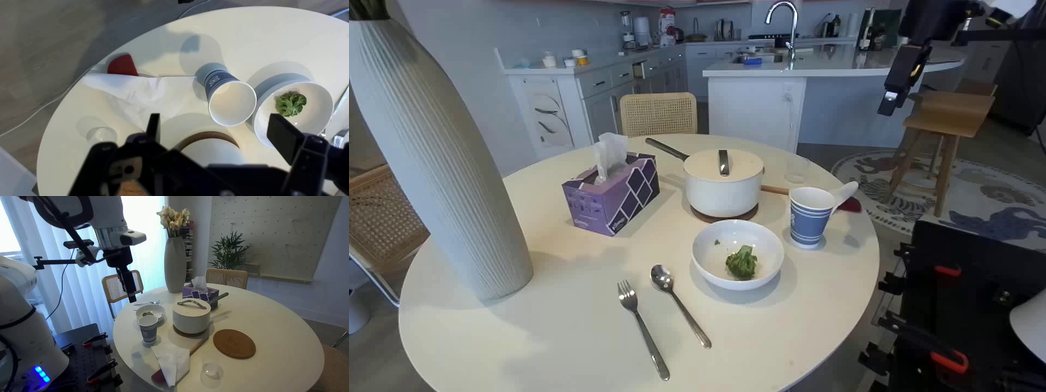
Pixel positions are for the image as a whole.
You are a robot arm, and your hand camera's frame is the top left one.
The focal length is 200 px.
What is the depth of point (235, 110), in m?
0.40
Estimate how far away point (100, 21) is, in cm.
108.3
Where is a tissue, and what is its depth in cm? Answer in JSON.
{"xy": [148, 93], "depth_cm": 45.5}
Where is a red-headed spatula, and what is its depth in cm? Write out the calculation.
Position in the image: (122, 66)
Edges: (109, 63), (134, 64)
Size in pixels = √((134 - 109)² + (64 - 63)²) = 25 px
Physical size ≈ 5.0 cm
Distance = focal length × physical size / size in pixels = 200 × 5.0 / 25 = 40.0 cm
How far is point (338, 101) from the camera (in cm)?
50.0
